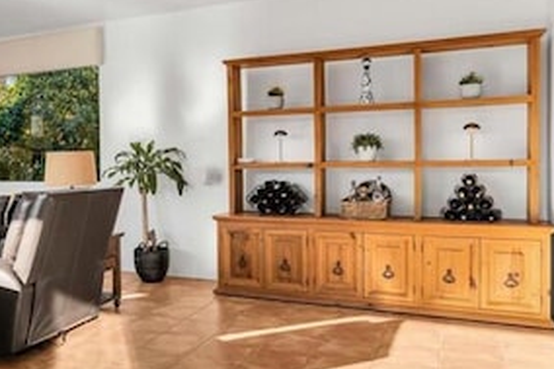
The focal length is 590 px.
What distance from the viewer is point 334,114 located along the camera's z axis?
5163 mm

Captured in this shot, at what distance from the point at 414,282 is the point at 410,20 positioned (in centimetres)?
205

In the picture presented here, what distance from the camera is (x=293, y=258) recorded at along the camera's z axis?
4.80 meters

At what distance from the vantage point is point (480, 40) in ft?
14.7

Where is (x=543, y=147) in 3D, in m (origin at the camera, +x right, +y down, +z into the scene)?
(1.84, -0.26, 4.66)

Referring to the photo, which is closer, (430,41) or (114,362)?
(114,362)

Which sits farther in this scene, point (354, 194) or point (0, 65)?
point (0, 65)

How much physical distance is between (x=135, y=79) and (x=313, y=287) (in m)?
2.66

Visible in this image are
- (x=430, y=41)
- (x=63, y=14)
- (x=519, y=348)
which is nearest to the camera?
(x=519, y=348)

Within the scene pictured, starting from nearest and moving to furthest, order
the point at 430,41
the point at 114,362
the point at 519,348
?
the point at 114,362 < the point at 519,348 < the point at 430,41

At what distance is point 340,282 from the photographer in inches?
184

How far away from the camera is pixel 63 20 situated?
18.5ft

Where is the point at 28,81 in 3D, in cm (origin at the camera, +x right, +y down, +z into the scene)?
(-273, -114, 613)

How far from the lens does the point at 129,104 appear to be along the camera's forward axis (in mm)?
5753

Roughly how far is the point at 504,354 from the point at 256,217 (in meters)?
2.01

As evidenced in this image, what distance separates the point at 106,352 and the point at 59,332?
0.35m

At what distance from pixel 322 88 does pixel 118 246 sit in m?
2.08

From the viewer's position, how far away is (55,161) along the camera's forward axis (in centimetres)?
466

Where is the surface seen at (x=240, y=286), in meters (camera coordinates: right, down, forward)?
(-0.32, 0.84, 4.95)

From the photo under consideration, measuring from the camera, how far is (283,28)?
208 inches

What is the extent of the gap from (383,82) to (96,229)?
267 cm

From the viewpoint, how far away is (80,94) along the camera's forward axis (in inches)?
236
